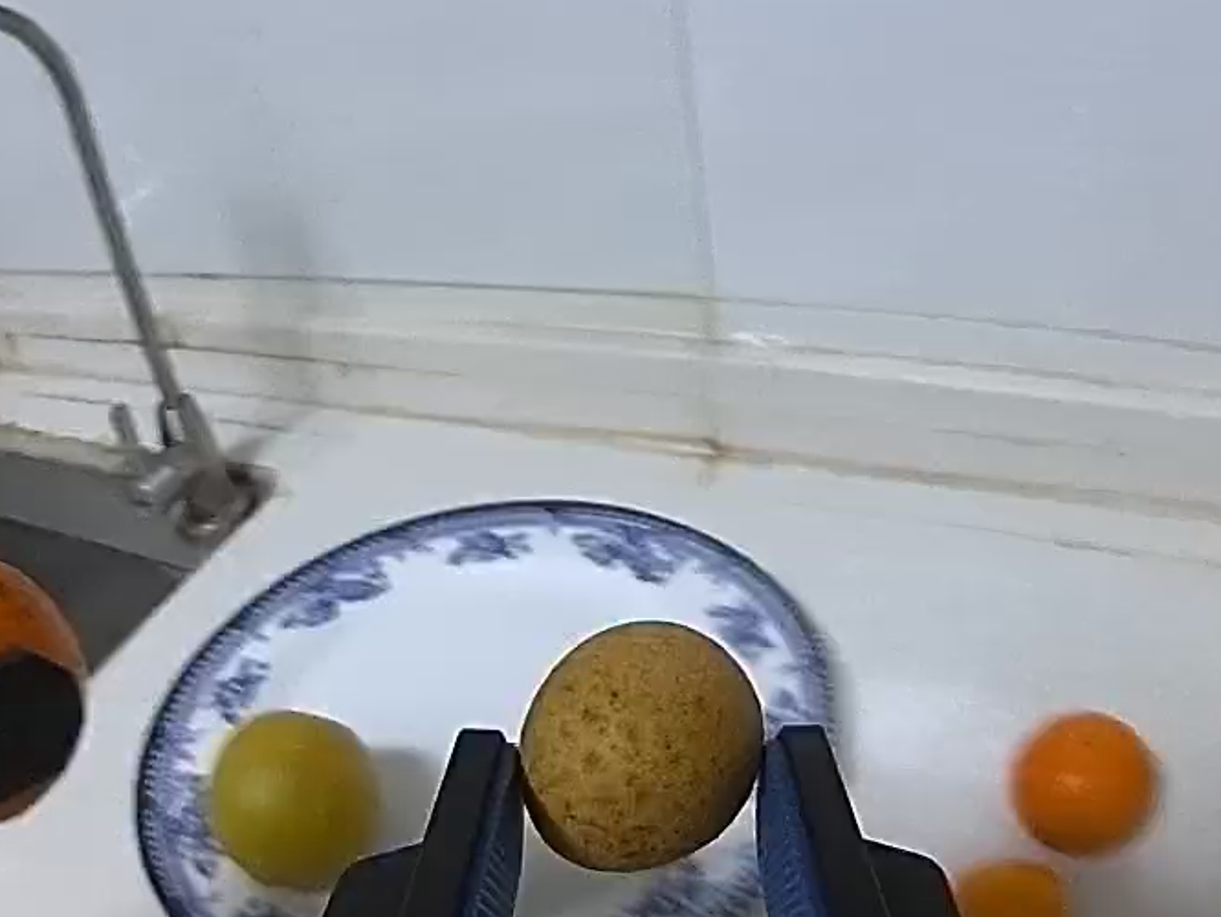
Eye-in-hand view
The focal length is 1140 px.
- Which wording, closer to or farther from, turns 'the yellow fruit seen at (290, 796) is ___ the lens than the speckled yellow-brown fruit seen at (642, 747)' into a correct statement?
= farther from
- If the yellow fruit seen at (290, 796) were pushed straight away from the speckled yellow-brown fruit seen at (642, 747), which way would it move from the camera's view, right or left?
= left
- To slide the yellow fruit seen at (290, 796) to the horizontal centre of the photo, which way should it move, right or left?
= right
